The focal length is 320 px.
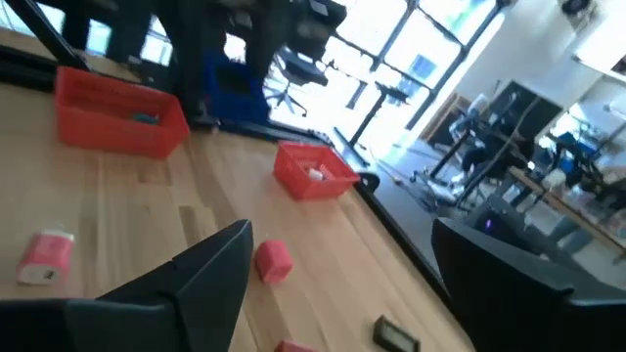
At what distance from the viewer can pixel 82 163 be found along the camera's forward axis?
0.383 m

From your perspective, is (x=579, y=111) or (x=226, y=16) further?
(x=579, y=111)

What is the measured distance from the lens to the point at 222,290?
8.0 centimetres

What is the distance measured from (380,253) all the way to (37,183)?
1.602 ft

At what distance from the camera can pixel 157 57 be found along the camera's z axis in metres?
0.752

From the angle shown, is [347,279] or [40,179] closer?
[40,179]

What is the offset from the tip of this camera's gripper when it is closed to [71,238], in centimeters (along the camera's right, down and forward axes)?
(-22.9, 3.7, 16.7)

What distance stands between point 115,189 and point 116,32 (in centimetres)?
54.5

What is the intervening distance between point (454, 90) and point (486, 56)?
54.9cm

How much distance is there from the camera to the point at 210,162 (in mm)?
524

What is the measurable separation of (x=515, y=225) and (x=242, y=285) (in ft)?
10.254

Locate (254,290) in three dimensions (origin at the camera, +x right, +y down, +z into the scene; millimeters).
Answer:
(-75, 134, 367)

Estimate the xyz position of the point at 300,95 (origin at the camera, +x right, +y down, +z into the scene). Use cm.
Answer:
(-22.8, -97.6, 386.6)

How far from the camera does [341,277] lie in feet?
1.524

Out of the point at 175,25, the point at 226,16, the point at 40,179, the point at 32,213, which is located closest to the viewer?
the point at 175,25

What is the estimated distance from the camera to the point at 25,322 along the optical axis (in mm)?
35

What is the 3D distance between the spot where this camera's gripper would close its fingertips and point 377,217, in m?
0.580

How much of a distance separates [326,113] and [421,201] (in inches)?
63.53

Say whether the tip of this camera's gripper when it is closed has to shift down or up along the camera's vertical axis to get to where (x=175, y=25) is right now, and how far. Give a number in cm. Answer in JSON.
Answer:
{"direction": "up", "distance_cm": 11.1}

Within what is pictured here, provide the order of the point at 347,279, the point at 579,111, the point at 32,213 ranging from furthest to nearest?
1. the point at 579,111
2. the point at 347,279
3. the point at 32,213

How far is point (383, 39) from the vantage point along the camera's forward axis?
154.17 inches

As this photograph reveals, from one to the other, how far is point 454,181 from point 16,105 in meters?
3.839

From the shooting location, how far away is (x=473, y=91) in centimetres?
419.9

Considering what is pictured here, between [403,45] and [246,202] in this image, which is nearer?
[246,202]

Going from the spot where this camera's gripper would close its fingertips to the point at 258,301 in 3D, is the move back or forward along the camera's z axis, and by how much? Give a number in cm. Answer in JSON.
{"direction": "forward", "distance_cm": 24.8}

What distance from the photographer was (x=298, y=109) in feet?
11.968

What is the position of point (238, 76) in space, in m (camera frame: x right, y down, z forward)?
(-0.054, -0.065, 0.208)
